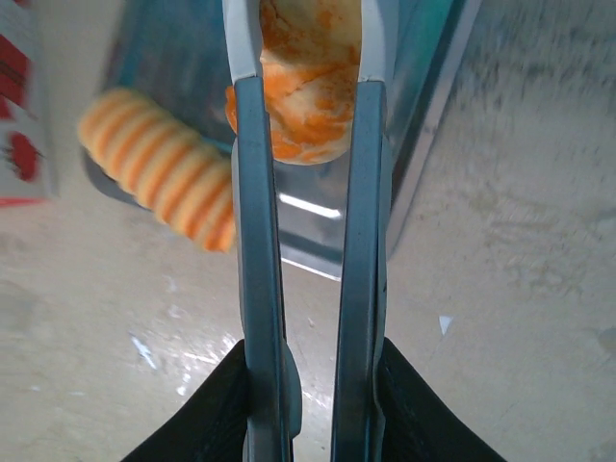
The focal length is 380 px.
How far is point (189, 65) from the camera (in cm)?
29.8
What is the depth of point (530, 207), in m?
0.265
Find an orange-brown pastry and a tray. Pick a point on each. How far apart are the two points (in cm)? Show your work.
Orange-brown pastry: pixel (157, 158), depth ≈ 25.6 cm
Tray: pixel (167, 55), depth ≈ 30.0 cm
Gap in the image plane ≈ 9.2 cm
Depth gap = 30.0 − 25.6 = 4.4 cm
Total distance = √(gap in the image plane² + depth gap²) = √(9.2² + 4.4²) = 10.2 cm
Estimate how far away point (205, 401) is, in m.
0.064
